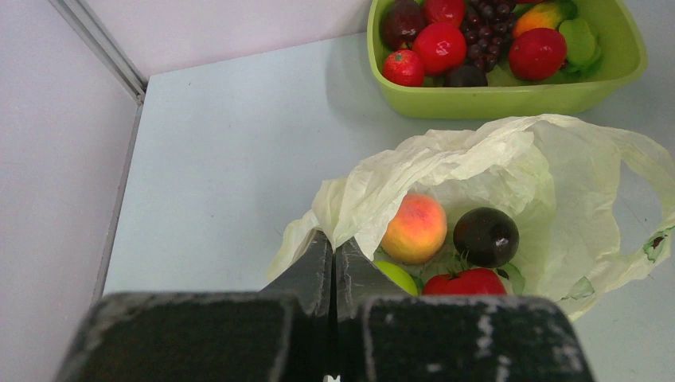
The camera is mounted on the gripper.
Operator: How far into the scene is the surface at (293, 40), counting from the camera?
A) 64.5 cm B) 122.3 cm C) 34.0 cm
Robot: A)
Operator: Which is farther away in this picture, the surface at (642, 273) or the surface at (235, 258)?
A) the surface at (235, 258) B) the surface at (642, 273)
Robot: A)
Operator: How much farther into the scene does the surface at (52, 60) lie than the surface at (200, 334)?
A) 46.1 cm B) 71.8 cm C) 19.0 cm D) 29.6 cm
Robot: A)
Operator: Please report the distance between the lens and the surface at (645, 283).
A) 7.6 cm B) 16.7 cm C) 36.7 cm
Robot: C)
